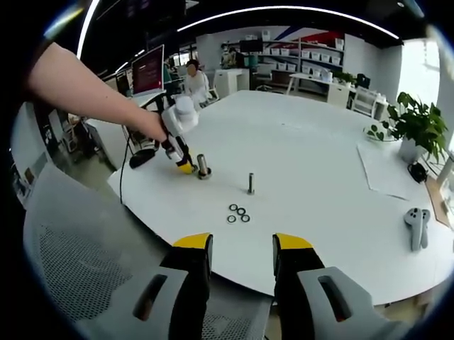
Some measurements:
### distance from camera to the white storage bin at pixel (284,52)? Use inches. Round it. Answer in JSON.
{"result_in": 151}

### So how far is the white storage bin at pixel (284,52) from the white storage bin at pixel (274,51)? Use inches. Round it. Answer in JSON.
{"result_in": 16}

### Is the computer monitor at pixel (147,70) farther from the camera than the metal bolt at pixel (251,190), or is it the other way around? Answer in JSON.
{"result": "computer monitor"}

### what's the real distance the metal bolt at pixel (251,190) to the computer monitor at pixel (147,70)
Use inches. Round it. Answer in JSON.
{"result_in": 32}

